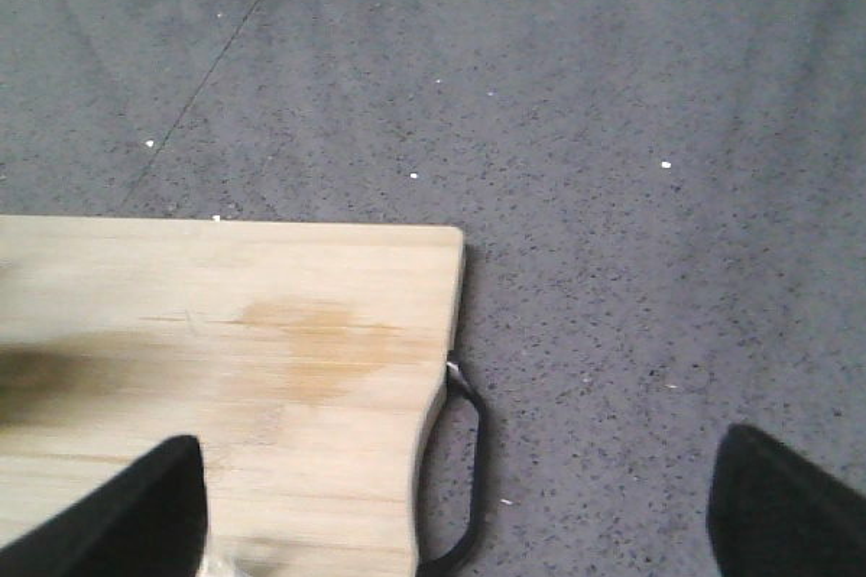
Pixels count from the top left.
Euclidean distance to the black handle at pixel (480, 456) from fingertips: 0.18 metres
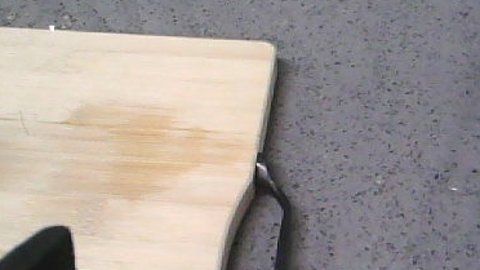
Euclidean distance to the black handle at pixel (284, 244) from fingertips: 0.18 metres
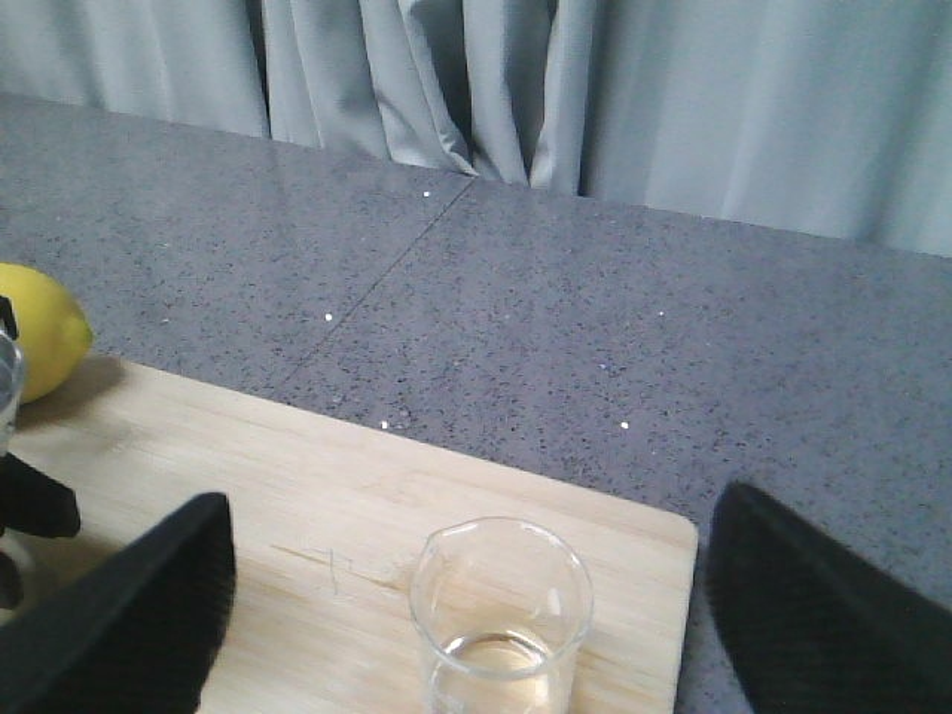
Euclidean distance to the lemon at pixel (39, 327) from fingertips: 0.27 metres
